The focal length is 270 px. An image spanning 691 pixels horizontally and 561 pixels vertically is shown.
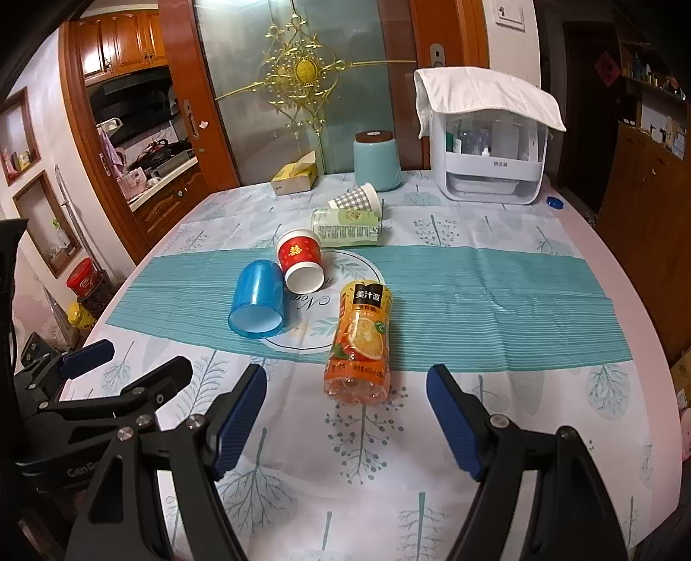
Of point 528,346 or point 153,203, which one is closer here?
point 528,346

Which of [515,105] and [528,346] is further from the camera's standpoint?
[515,105]

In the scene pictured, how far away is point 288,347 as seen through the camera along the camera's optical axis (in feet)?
1.046

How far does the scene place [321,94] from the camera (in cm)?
56.2

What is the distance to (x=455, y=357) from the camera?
27.8 cm

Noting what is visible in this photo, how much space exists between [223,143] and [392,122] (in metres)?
0.528

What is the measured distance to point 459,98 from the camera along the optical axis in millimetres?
338

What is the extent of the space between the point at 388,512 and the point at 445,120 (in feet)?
1.927

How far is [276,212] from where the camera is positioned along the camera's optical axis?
585 mm

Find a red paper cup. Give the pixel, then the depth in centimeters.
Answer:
[300, 261], 34.4 centimeters

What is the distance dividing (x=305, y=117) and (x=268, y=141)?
5.62 inches

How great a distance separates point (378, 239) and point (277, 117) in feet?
1.781

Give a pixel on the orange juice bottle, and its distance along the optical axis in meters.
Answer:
[361, 343], 0.239 meters

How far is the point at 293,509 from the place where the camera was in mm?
184

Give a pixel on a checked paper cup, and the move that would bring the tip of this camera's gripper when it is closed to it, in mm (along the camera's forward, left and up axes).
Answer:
(356, 201), offset (320, -17, 208)

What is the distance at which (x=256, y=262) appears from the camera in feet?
1.176

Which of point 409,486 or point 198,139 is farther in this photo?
point 198,139

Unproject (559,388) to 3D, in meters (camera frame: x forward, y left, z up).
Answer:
(0.218, -0.246, -0.106)

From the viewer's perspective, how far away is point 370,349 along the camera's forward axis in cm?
23.6

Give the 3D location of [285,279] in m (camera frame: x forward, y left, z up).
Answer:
(0.355, 0.084, 0.024)
